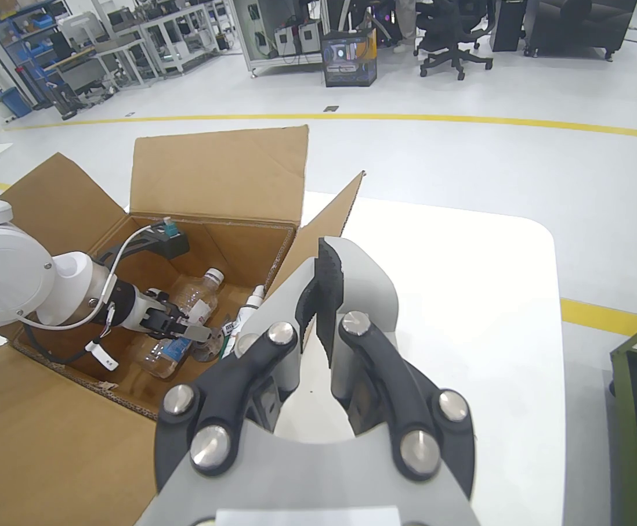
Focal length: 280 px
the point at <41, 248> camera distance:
0.8 ft.
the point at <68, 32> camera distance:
13.0 ft.
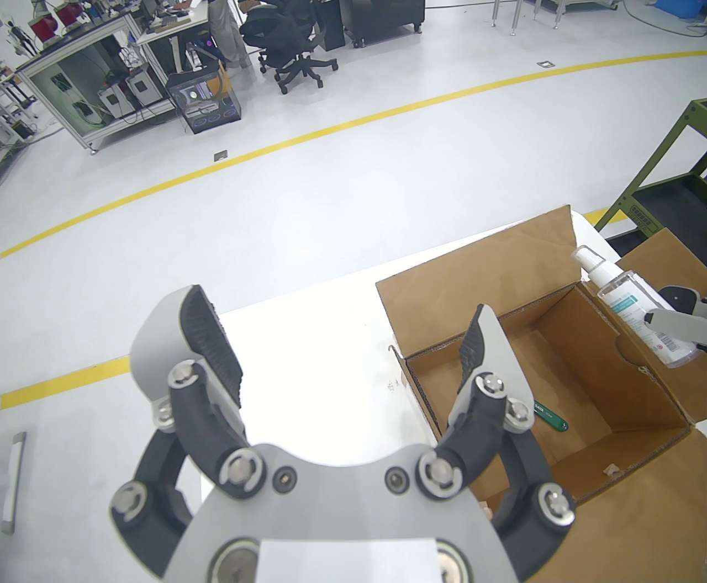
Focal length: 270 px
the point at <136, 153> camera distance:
7.7 ft.
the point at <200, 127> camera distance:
7.6 ft.
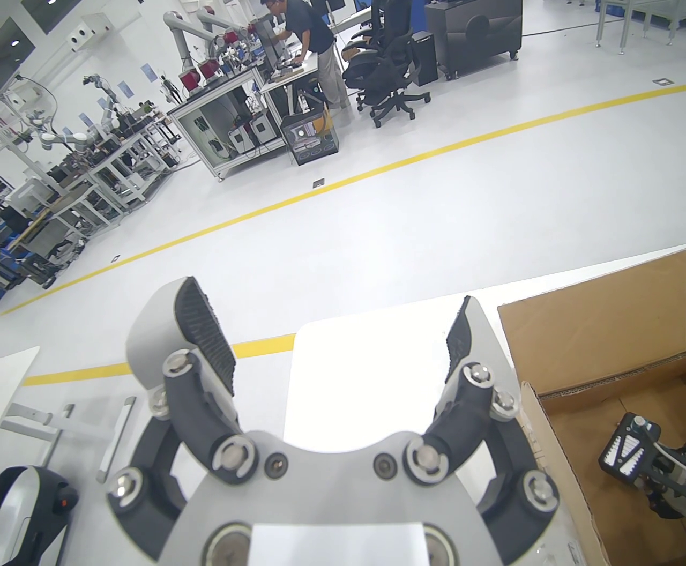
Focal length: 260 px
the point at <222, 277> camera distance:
6.7 ft.
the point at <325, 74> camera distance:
9.7 ft.
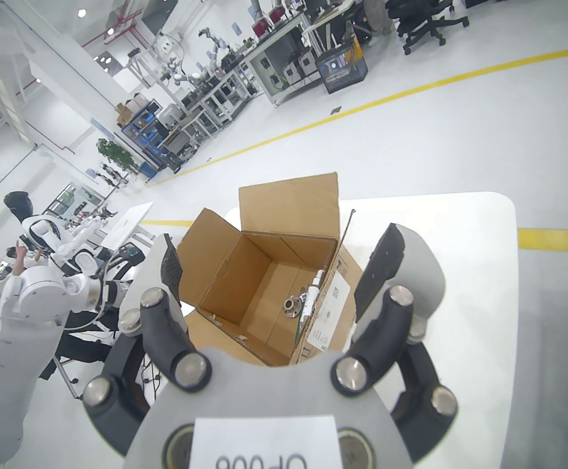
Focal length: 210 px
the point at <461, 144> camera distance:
4.1 ft.
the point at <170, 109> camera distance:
17.7 ft.
